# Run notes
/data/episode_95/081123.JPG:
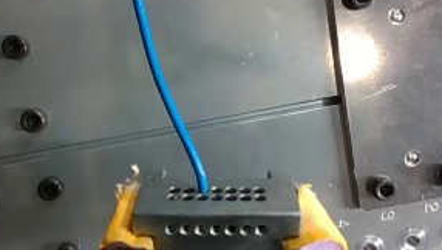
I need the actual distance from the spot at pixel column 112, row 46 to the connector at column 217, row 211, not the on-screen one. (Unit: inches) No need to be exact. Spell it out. Four inches.
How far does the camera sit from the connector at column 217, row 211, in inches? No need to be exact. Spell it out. Four inches.
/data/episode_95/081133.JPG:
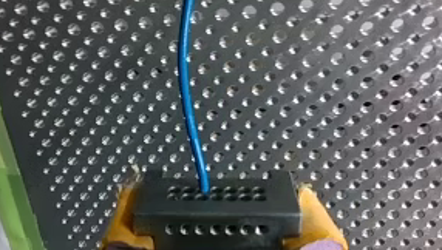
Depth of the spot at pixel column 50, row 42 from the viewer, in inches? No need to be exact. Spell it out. Fifteen inches.
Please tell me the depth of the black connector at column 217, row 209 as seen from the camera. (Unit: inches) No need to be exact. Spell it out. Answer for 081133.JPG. Five inches.
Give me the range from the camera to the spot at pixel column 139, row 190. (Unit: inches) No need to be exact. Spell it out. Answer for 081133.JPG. Five inches.
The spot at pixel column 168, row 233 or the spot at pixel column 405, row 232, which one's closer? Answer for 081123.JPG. The spot at pixel column 168, row 233.
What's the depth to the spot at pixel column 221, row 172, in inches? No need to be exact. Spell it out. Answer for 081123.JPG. Eight inches.
